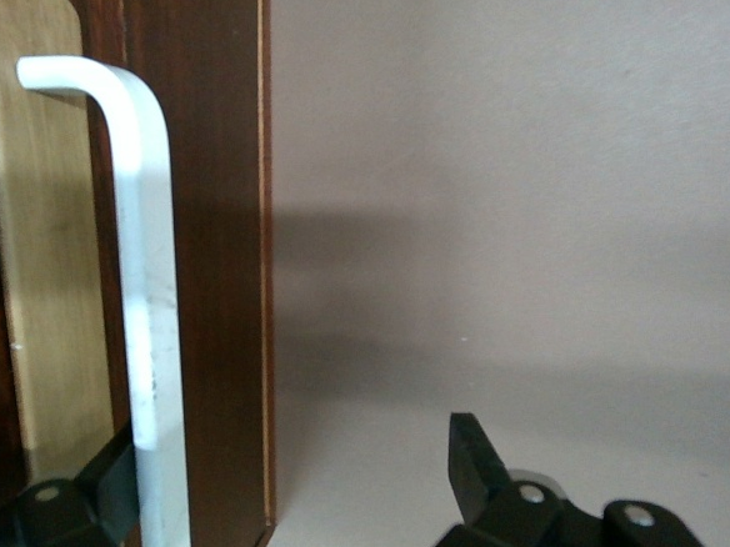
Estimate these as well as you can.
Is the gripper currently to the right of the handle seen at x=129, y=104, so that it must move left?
Yes

